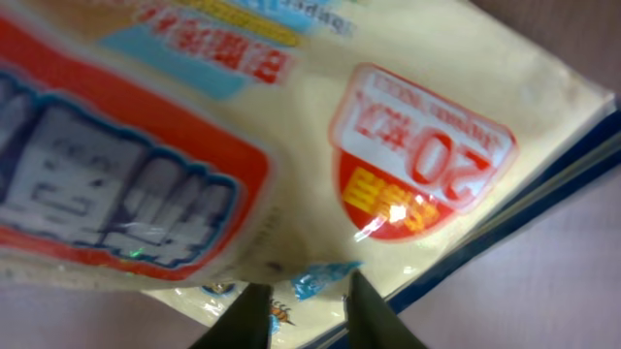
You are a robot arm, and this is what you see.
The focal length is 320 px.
The spot at pixel (366,254) is at a depth of 4.2 inches.
Measured from the camera, the closer of the spot at pixel (389,161) and the spot at pixel (367,327) is the spot at pixel (367,327).
Relative to the camera, the spot at pixel (510,217) sits at a depth of 4.2 inches.
From the lens, the spot at pixel (379,117) is about 3.5 inches away.
Checking the spot at pixel (574,202) against the spot at pixel (156,45), the one with less depth is the spot at pixel (156,45).
The spot at pixel (367,327) lies at a distance from the spot at pixel (510,217) of about 2.9 inches.
